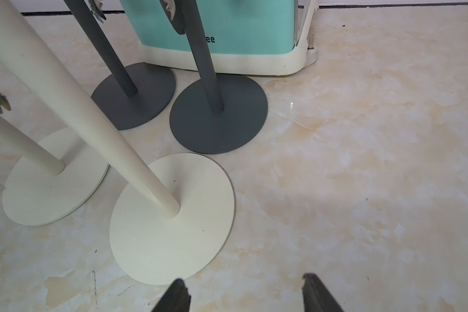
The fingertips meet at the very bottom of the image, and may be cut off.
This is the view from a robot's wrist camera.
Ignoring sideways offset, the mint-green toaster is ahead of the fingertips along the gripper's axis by 11 inches.
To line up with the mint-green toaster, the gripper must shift right.
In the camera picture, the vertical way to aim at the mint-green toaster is up.
